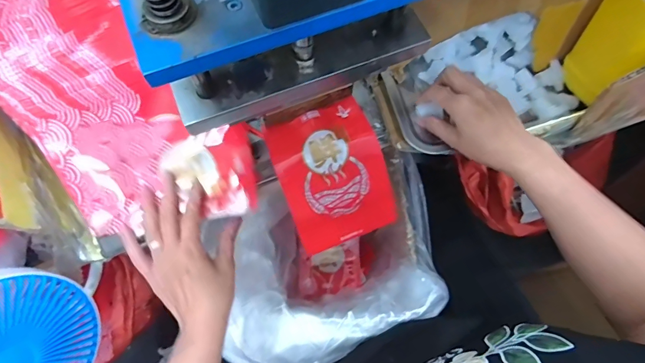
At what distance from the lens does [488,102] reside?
1.286 ft

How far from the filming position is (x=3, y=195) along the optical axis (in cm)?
35.5

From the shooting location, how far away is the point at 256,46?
238mm

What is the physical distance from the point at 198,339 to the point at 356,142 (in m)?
0.25

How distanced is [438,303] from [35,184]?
1.626 ft

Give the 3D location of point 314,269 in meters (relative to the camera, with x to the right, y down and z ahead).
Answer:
(-0.016, 0.171, 0.719)

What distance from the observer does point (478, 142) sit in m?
0.39

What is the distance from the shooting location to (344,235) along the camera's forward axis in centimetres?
43.5

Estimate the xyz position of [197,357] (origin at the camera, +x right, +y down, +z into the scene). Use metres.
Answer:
(-0.115, 0.162, 0.338)

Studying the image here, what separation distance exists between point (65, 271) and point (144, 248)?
104 mm

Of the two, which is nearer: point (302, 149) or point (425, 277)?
point (302, 149)

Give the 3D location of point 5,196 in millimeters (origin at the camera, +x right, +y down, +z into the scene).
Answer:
(-307, 15, 356)

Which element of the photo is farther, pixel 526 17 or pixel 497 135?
pixel 526 17

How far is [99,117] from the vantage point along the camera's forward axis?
1.263 ft

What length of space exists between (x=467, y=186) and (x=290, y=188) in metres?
0.67

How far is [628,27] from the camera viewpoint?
374 mm

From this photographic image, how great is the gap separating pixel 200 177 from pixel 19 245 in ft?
0.62

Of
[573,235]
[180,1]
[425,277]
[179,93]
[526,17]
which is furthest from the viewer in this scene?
[425,277]

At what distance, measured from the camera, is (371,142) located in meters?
0.41

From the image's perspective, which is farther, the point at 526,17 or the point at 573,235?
the point at 526,17

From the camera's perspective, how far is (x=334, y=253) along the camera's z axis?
0.73 meters

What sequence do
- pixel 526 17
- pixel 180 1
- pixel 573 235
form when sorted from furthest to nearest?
pixel 526 17, pixel 573 235, pixel 180 1

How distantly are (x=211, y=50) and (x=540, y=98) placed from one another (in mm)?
415
